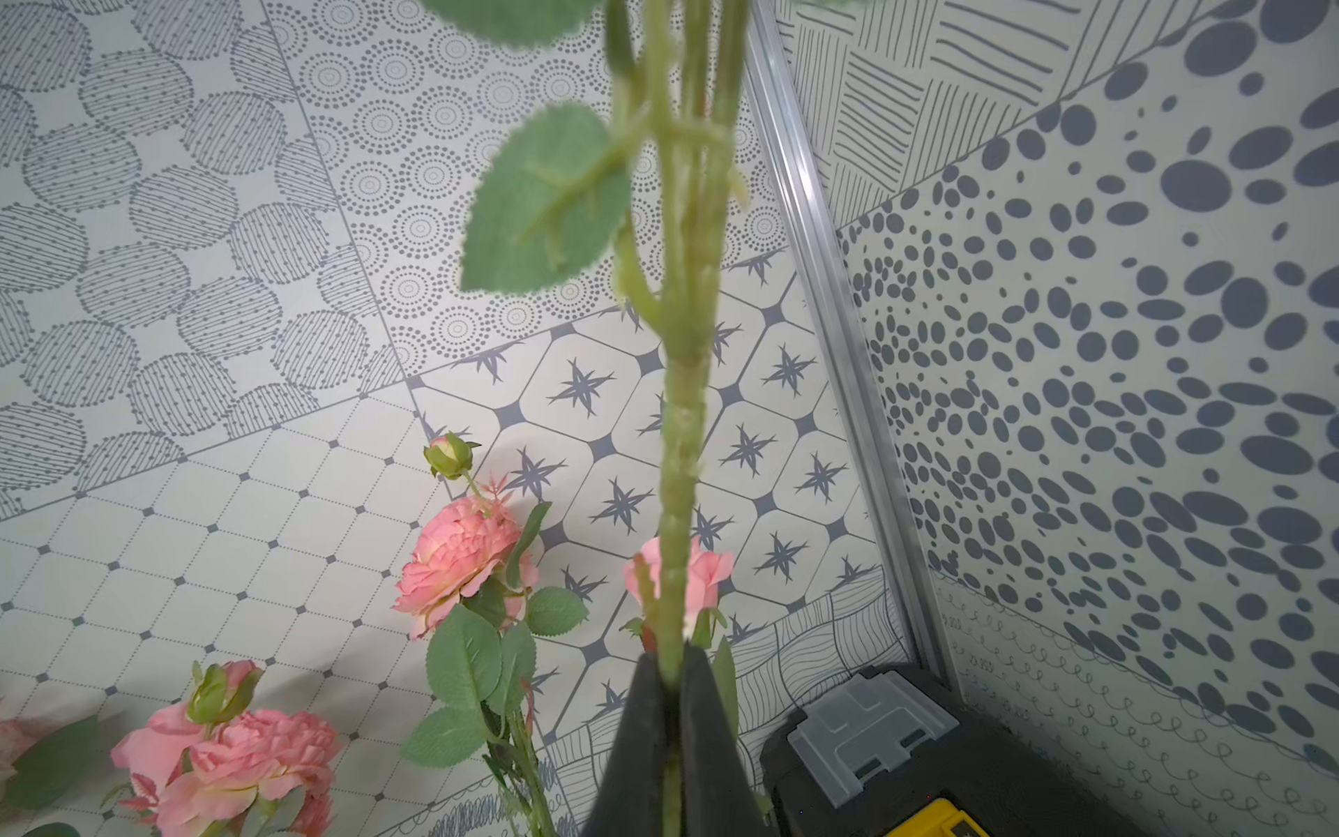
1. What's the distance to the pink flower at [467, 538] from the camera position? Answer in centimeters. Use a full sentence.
In this image, the depth of the pink flower at [467, 538] is roughly 25.9 cm.
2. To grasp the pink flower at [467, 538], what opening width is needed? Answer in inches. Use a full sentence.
The estimated width of the pink flower at [467, 538] is 1.8 in.
